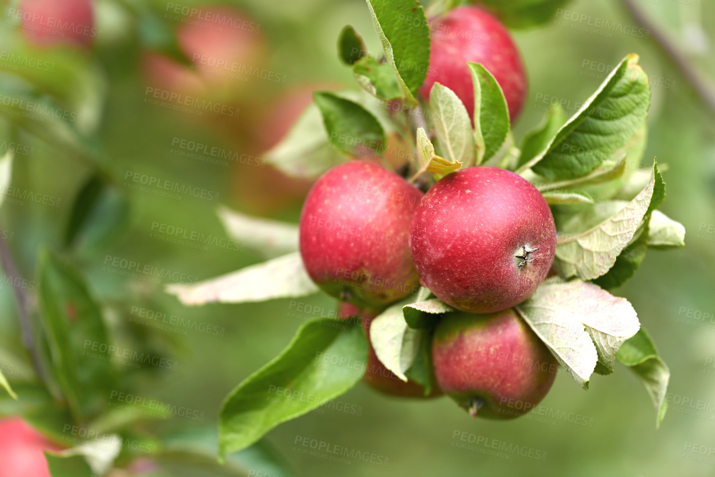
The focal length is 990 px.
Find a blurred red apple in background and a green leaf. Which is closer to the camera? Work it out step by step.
Blurred red apple in background: at (475, 48), depth: about 51.9 cm
Green leaf: at (74, 336), depth: about 59.1 cm
Depths: 51.9 < 59.1
Answer: blurred red apple in background
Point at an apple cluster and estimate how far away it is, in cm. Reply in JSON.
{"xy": [445, 244], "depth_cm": 44.8}
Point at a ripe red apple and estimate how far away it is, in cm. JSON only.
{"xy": [482, 240], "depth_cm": 44.5}
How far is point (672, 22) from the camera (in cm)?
76.2
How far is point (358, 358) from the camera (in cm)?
50.2
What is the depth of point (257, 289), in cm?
52.6
